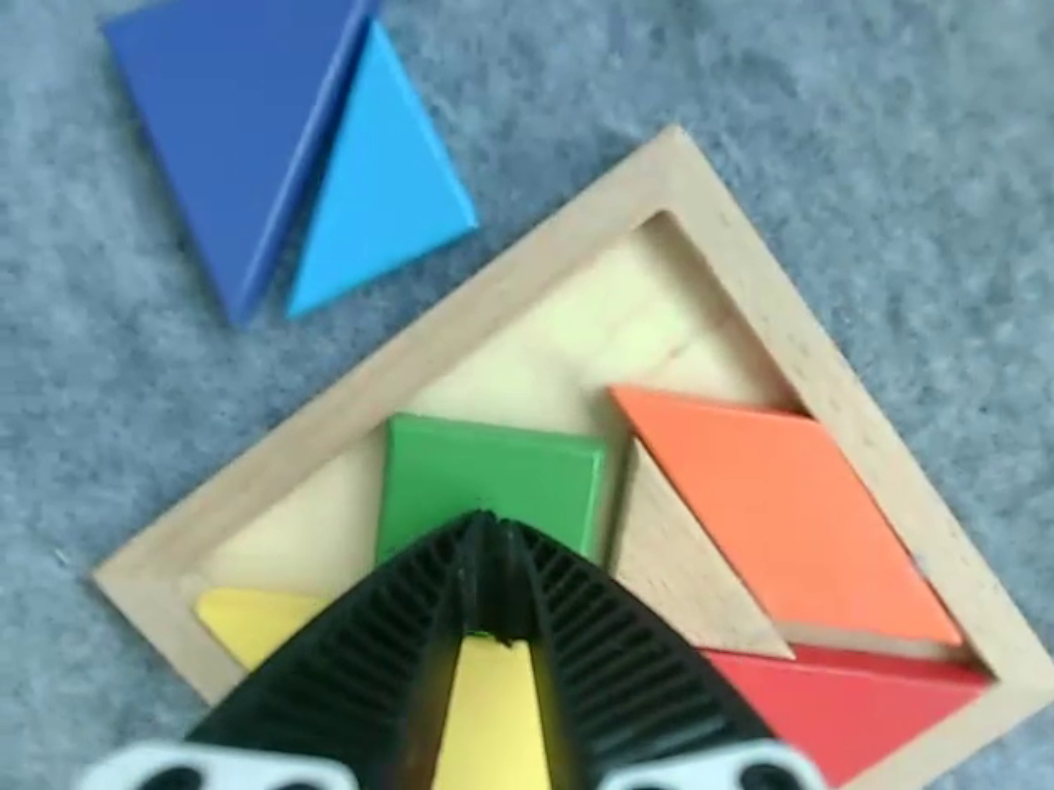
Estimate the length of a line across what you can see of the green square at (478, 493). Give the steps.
Real size ≈ 3.6 cm
Edges: (382, 488), (604, 500)
Size in the image = sqrt((604 - 382)^2 + (500 - 488)^2) = 222 px
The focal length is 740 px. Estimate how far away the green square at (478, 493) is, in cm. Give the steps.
Depth = focal length * real size / size in the image = 740 * 3.6 / 222 = 12.0 cm
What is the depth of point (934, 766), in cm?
13.0
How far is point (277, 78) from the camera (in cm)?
10.9
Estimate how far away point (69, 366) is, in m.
0.12
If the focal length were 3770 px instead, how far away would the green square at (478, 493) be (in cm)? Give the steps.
Depth = focal length * real size / size in the image = 3770 * 3.6 / 222 = 61.1 cm
